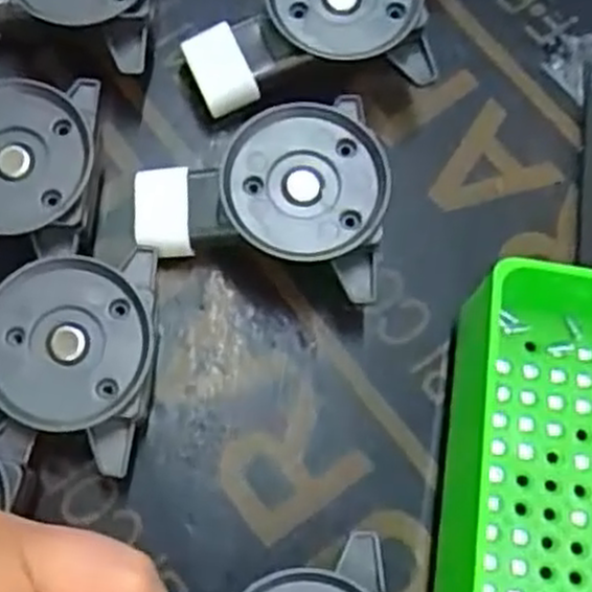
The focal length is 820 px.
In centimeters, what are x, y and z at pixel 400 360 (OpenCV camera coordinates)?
(2.8, 1.8, 23.3)

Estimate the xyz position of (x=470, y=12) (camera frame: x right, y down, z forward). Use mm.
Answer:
(53, -88, 262)

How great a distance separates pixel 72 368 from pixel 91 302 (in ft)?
0.055

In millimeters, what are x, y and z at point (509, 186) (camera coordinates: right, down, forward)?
(62, -32, 253)

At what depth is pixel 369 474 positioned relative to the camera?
225 millimetres

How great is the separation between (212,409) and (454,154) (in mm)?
104

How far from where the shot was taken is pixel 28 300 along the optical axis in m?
0.196

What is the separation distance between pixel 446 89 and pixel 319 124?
0.058 metres

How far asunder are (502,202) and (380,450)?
82 millimetres

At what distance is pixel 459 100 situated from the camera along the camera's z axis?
25.8 centimetres

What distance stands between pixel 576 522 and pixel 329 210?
9.8 cm

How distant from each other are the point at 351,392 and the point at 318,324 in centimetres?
2.1

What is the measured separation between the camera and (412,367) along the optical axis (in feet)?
0.765

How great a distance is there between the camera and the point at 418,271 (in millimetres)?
242

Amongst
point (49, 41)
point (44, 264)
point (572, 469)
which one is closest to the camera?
point (44, 264)

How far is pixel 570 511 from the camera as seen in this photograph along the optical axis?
0.216 metres

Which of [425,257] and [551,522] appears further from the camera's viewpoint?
[425,257]

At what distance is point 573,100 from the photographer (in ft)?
0.862

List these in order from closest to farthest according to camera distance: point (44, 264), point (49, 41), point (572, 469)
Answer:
point (44, 264)
point (572, 469)
point (49, 41)

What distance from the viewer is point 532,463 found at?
0.218 meters

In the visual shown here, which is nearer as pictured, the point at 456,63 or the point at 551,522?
the point at 551,522

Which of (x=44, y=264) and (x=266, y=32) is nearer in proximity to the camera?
(x=44, y=264)

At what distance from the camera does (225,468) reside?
21.9 cm
